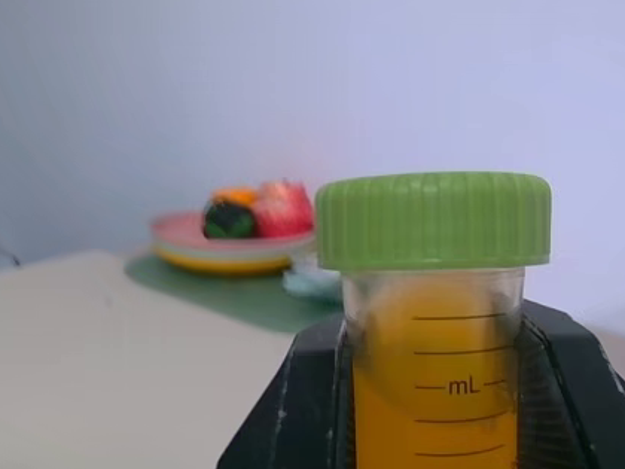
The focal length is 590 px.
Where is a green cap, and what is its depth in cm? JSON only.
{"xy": [421, 221], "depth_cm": 7.6}
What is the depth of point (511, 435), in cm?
8.7
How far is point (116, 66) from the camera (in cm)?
88.6
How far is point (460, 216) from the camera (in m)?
0.076
